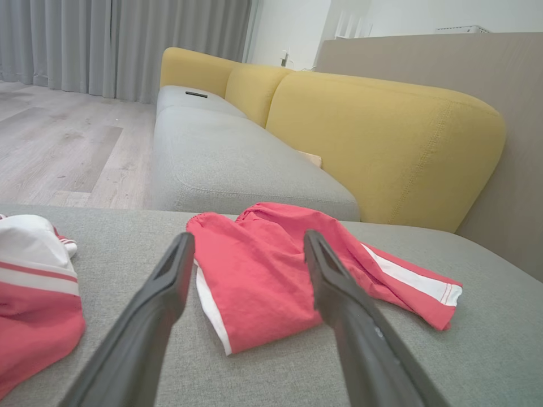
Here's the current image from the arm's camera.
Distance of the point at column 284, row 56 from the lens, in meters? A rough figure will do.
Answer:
The distance between the camera and the point at column 284, row 56 comes out to 2.3 m.
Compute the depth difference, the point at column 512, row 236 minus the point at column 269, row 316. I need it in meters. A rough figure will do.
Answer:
From the viewpoint, the point at column 512, row 236 is farther than the point at column 269, row 316 by approximately 0.6 m.
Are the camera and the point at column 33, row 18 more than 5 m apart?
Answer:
No
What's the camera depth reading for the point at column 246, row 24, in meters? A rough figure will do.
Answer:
From the viewpoint of this photo, the point at column 246, row 24 is 3.3 m away.
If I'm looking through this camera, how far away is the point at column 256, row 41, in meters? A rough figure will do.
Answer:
In camera coordinates, the point at column 256, row 41 has a depth of 3.0 m.
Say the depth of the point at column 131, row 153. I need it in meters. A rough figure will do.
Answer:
Measured from the camera, the point at column 131, row 153 is 1.6 m away.
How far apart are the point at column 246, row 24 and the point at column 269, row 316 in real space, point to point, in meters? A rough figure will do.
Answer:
The direct distance between the point at column 246, row 24 and the point at column 269, row 316 works out to 3.8 m.
